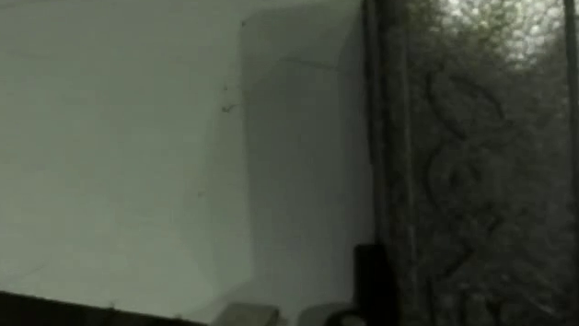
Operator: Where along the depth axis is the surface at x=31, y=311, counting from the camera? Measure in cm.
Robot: Approximately 121.1 centimeters.
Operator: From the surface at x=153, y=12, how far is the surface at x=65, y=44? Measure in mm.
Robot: I'd say 25 millimeters.
